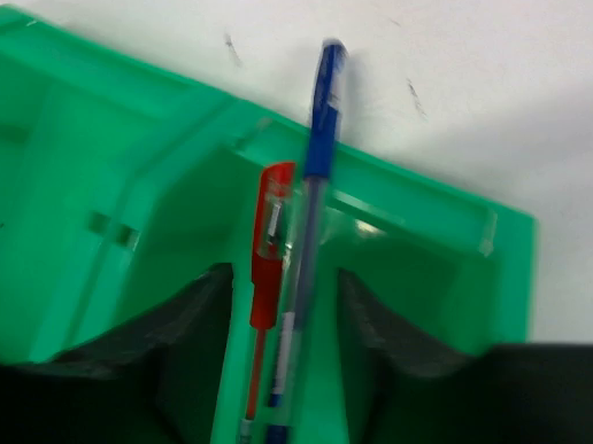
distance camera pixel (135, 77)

18.2 cm

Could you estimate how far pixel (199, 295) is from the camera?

11.4 cm

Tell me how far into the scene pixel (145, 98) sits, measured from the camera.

17.4 cm

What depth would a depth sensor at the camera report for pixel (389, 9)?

19.1 cm

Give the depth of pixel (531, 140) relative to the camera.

17.9 cm

